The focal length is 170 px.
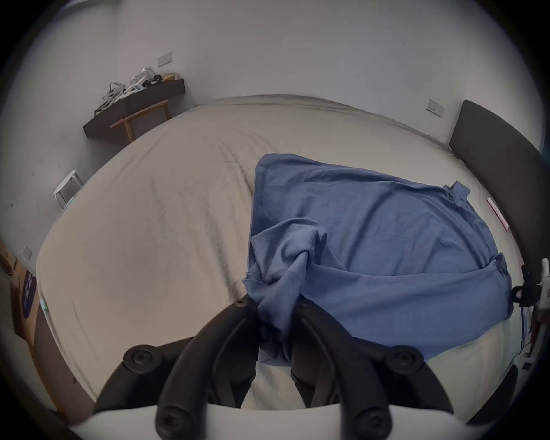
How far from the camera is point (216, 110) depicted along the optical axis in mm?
719

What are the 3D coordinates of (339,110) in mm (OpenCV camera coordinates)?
(366, -626, 763)

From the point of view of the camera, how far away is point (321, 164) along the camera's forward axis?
323 mm

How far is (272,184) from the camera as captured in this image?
27.3cm

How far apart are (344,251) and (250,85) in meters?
1.296

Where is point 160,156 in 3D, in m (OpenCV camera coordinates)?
(-0.326, -0.181, 0.375)

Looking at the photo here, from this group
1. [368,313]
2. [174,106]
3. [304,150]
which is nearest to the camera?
[368,313]

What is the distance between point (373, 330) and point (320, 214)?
16.4 centimetres

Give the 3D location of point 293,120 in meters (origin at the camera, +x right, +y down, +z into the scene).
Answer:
(0.070, -0.373, 0.547)

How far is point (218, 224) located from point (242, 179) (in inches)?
4.14

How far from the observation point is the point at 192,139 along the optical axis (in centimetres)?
43.6

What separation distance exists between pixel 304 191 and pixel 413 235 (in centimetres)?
20.3

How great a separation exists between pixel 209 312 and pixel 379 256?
21.4 cm

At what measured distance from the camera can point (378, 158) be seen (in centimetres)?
37.7

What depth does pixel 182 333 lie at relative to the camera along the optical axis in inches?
4.99

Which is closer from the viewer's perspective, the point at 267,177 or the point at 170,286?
the point at 170,286

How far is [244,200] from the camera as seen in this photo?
25.2 centimetres

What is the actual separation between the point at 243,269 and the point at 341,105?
1.180 meters

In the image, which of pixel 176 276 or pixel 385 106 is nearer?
pixel 176 276

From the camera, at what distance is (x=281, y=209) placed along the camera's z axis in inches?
9.27

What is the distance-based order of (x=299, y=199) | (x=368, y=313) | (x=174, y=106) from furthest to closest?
(x=174, y=106) → (x=299, y=199) → (x=368, y=313)

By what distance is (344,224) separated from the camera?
221mm

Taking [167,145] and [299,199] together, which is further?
[167,145]
